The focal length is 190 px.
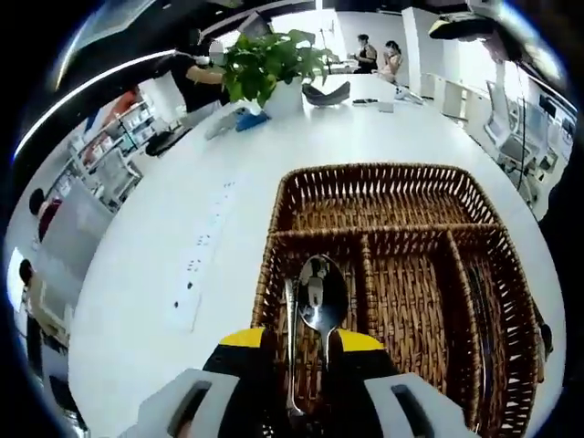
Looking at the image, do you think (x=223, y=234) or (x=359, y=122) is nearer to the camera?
(x=223, y=234)

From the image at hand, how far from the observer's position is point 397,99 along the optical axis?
529mm

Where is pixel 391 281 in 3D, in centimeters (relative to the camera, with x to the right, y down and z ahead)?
(8.3, 4.3, 16.5)

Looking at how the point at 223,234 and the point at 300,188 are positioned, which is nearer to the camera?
the point at 300,188

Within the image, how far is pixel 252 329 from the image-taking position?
9.8 cm

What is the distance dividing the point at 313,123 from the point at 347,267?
0.417 metres

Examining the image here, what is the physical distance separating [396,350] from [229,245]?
9.03 inches

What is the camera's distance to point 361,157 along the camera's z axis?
30.8 cm

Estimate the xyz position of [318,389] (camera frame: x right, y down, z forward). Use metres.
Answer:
(0.013, 0.125, 0.121)

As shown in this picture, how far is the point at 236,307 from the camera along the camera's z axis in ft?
0.626

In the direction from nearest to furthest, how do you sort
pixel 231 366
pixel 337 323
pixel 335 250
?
pixel 231 366, pixel 337 323, pixel 335 250

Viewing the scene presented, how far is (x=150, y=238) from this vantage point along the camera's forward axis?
0.304m

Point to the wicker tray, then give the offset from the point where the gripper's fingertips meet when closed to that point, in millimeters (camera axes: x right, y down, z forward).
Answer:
(384,197), offset (108, -100, 105)

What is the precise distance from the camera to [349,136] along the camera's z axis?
363 mm

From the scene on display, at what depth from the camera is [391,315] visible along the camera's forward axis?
0.484 ft

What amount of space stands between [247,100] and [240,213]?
1.194 ft

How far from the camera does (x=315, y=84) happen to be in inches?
33.88

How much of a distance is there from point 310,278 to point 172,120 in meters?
4.691
